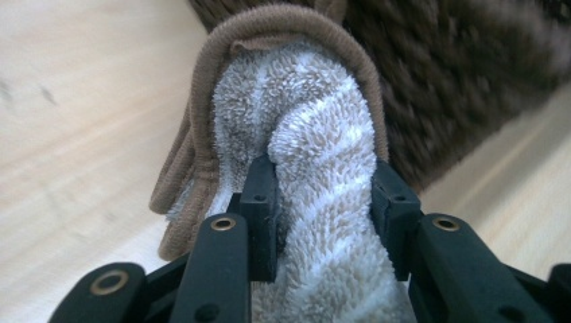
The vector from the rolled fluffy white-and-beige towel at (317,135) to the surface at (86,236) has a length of 0.138 m.
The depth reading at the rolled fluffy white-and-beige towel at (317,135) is 0.087 m.
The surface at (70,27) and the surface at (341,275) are 0.267 m apart.
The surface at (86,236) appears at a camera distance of 0.151 m.
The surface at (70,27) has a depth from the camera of 0.222 m.
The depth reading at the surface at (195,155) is 0.113 m.
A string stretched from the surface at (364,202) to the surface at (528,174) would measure 0.193 m.
